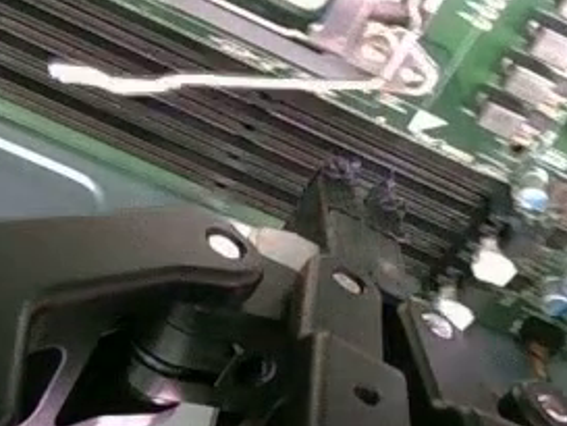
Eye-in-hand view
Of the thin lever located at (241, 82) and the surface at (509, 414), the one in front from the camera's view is the surface at (509, 414).
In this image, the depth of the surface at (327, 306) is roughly 11.0 cm.
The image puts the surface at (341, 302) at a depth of 11.3 cm.
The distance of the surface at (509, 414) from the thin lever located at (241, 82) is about 11.4 cm.
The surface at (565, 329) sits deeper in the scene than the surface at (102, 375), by 13.5 cm.
